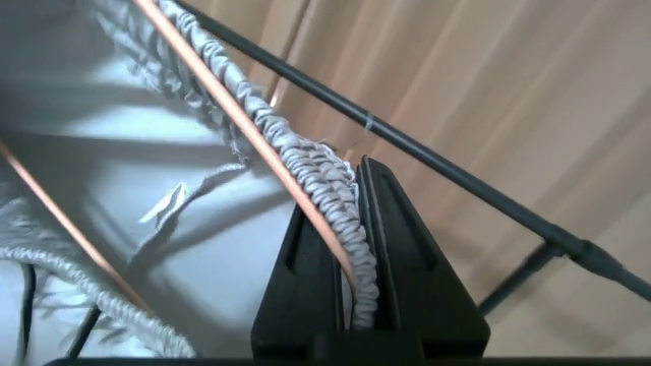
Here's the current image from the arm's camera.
What's the camera depth reading for the spot at pixel (390,35)?
Answer:
~654 millimetres
What's the camera depth reading for the spot at pixel (453,142)?
Answer:
~721 millimetres
What's the camera depth reading for the spot at pixel (386,101)?
Answer:
~719 millimetres
